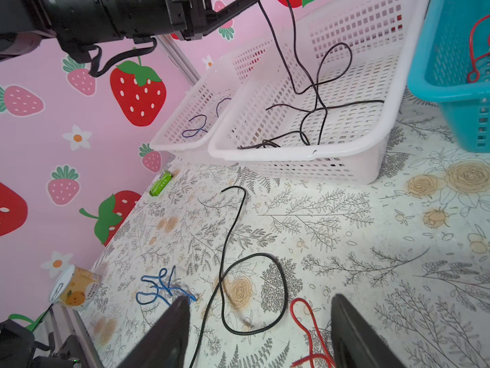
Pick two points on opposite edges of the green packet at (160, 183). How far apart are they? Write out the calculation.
True size ≈ 7.6 cm
Endpoints: (151, 195), (169, 172)
Apparent size = √((169 - 151)² + (195 - 172)²) = 29 px
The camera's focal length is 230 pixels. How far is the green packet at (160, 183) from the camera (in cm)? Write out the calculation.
Distance = focal length · true size / apparent size = 230 · 7.6 / 29 = 60.3 cm
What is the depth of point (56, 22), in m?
0.201
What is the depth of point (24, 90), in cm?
54.0
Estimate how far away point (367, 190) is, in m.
0.282
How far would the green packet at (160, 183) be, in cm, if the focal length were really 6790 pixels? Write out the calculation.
Distance = focal length · true size / apparent size = 6790 · 7.6 / 29 = 1779.4 cm
